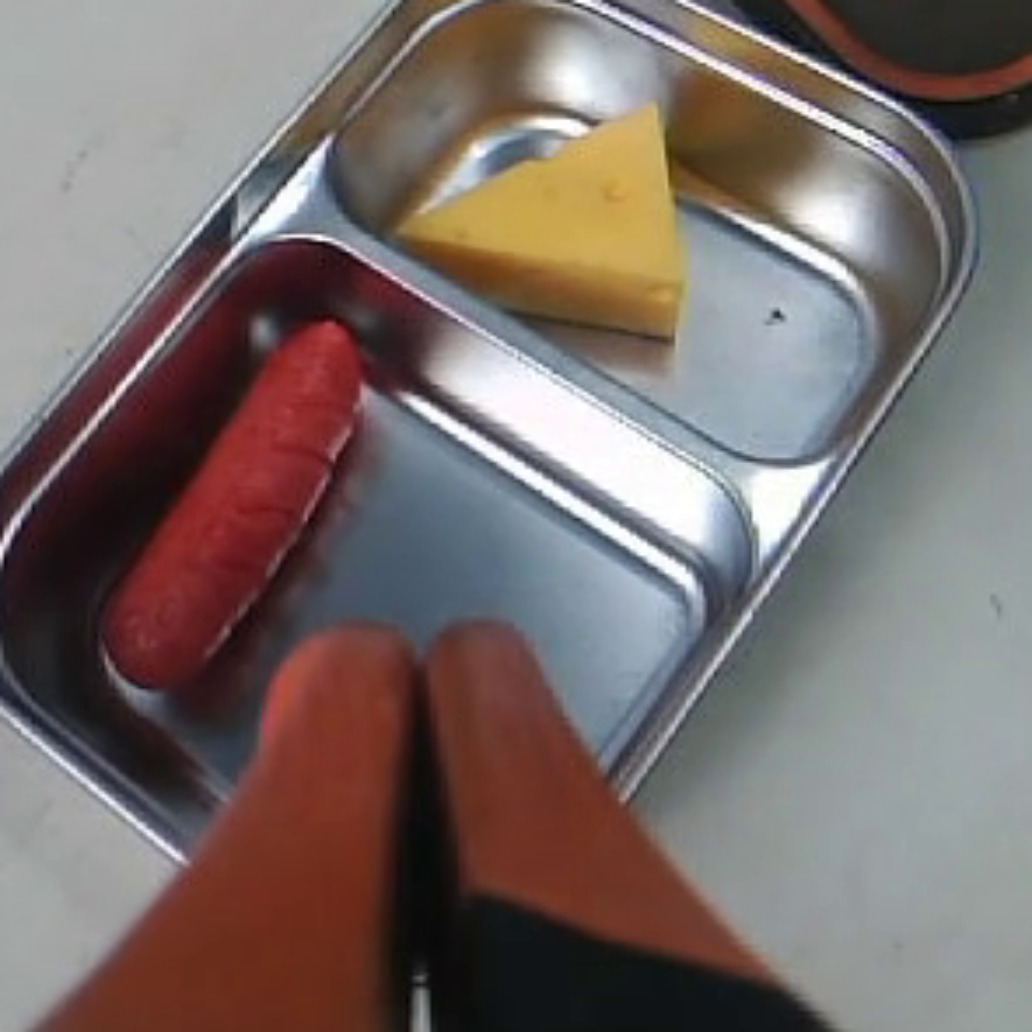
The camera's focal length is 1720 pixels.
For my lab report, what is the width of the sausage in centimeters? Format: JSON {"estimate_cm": 2.8}
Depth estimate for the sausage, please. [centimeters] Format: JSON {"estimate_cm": 40.0}
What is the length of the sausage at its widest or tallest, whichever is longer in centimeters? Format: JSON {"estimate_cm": 9.4}
